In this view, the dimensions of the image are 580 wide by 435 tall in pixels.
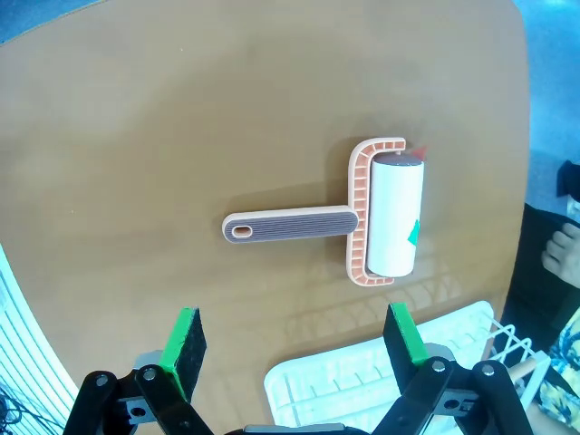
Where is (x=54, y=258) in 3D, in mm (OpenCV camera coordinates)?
(-220, 34, 251)

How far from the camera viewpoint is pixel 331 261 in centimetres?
30.8

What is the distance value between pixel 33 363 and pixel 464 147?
0.619 metres

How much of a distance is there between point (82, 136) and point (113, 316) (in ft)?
0.569

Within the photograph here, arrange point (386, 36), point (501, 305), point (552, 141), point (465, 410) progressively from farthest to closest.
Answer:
point (552, 141)
point (501, 305)
point (386, 36)
point (465, 410)

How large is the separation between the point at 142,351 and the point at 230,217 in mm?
179

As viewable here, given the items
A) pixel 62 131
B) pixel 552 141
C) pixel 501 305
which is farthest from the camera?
pixel 552 141

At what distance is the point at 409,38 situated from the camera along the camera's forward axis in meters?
0.247

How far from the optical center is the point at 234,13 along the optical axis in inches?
8.48

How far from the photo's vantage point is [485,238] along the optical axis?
0.343 meters

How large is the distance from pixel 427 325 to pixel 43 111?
1.496ft

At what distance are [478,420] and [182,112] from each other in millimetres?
259

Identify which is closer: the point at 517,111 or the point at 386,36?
the point at 386,36

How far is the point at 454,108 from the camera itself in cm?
27.9

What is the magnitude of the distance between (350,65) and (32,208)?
306 mm

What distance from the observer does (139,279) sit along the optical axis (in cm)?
27.6

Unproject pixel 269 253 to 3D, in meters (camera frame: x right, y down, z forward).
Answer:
(-0.018, 0.027, 0.292)

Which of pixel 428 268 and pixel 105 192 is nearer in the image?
pixel 105 192

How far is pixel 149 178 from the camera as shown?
0.248 meters

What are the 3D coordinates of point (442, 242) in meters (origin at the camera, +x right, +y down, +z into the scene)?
(0.166, 0.022, 0.330)

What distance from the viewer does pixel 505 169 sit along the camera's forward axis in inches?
12.45

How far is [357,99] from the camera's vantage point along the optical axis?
0.259 meters

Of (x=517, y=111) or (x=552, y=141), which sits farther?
(x=552, y=141)
